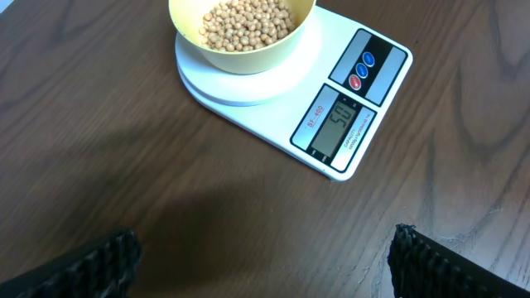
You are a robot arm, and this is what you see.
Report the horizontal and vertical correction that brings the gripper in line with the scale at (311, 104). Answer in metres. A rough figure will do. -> right 0.04 metres, then up 0.00 metres
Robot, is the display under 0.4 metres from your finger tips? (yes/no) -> yes
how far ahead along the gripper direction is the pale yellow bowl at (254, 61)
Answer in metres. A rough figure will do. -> around 0.15 metres
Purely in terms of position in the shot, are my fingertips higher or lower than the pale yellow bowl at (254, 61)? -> lower
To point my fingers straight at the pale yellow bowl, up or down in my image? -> up
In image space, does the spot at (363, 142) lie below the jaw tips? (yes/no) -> no
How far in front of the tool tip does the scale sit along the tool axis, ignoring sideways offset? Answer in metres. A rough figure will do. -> around 0.17 metres
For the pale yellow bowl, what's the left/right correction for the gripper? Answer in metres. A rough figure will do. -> left 0.01 metres
